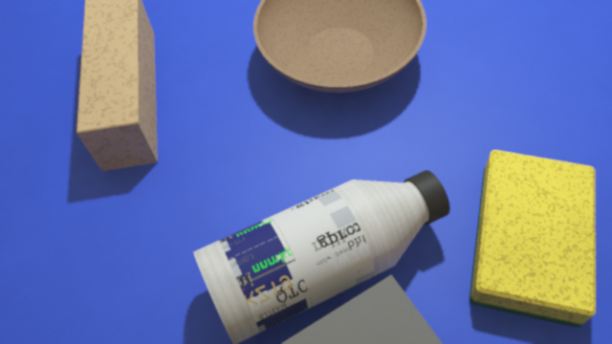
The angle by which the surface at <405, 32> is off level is 44 degrees.
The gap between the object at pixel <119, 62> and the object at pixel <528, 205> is 0.22 m.
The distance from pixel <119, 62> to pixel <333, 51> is 0.16 m.
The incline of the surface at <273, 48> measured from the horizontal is 44 degrees.
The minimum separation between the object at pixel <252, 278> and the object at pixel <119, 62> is 0.09 m.
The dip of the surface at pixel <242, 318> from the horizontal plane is 58 degrees.
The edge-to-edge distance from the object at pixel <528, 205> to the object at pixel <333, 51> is 0.08 m.
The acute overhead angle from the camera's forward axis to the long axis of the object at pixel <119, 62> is 4 degrees.
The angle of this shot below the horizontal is 58 degrees.
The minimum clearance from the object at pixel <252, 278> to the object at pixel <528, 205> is 0.02 m.
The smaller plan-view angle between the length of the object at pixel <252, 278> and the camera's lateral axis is 26 degrees.
